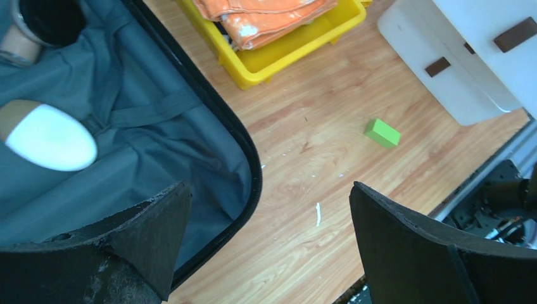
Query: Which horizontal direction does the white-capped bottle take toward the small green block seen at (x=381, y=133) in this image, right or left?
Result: right
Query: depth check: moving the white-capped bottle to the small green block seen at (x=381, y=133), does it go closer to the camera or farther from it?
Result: farther
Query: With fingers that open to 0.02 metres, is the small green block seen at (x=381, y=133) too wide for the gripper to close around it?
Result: Yes
